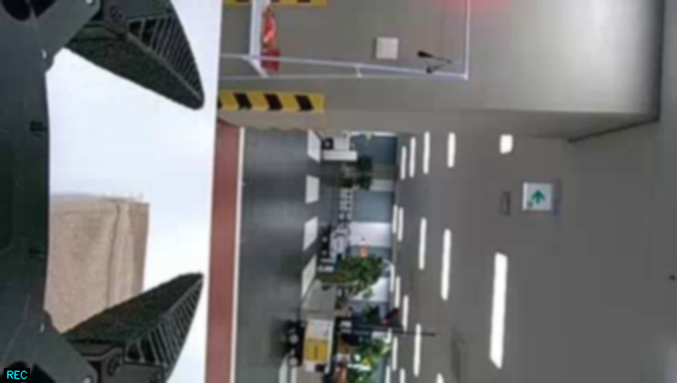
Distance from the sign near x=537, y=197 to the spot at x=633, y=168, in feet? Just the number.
2.7

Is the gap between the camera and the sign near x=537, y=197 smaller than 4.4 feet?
No.

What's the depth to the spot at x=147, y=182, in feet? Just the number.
1.3

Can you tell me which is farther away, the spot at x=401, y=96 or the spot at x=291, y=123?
spot at x=291, y=123

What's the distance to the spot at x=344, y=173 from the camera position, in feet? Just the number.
36.0

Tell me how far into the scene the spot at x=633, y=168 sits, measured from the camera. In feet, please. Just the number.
6.8

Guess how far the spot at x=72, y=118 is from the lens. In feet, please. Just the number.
0.9

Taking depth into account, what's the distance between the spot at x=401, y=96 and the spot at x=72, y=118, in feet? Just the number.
6.2

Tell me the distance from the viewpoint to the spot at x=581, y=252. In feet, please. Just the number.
8.3

